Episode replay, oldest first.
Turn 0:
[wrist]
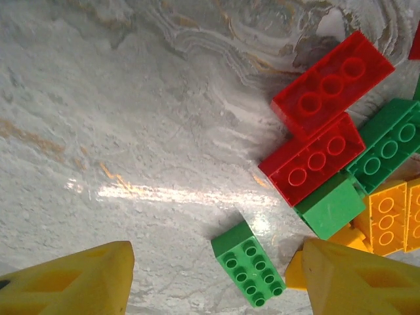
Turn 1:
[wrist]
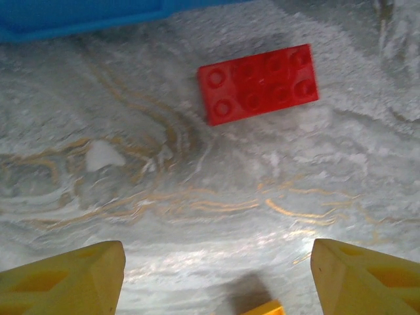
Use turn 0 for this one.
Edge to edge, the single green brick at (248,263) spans 3cm.
